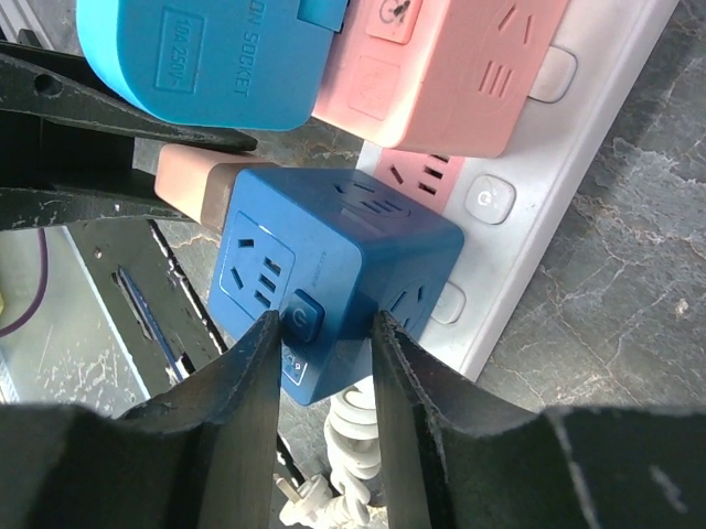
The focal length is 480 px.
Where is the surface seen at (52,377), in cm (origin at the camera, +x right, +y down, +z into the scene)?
(-35.3, 13.3, 54.1)

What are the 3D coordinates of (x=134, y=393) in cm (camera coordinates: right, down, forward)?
(-19.5, 11.5, 41.5)

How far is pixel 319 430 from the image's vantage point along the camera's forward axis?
0.916 ft

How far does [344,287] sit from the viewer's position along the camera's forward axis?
0.132m

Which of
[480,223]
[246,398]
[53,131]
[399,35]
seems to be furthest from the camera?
[53,131]

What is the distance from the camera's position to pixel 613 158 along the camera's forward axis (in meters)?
0.167

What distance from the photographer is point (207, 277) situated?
0.323 meters

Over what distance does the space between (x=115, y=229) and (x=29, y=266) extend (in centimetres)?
23.5

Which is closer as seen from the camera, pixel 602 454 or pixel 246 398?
pixel 602 454

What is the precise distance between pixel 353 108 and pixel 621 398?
14.4cm

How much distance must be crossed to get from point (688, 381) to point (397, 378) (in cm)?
12.7

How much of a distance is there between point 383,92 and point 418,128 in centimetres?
1.2

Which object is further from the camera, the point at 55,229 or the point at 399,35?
the point at 55,229

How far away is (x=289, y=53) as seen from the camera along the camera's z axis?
10.5cm

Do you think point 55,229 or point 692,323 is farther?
point 55,229

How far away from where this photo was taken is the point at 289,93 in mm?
111

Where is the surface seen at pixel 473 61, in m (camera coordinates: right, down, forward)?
(0.030, -0.050, 0.118)

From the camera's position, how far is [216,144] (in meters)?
0.196

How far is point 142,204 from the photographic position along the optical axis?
0.654ft

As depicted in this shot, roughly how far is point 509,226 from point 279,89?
0.301 ft

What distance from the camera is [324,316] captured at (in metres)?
0.138

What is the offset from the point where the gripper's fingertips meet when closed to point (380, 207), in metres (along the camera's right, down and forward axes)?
(0.017, -0.036, 0.008)

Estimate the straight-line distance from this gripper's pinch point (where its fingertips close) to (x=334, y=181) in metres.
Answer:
0.050

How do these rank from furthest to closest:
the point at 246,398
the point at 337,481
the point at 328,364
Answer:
the point at 337,481 → the point at 328,364 → the point at 246,398

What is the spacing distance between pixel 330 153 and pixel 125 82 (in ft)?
0.534

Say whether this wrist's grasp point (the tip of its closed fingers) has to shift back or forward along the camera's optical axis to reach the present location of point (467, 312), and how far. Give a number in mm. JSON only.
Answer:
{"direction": "forward", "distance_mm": 28}

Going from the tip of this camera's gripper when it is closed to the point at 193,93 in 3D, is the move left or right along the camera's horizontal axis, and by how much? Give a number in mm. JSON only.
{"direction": "left", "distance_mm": 24}
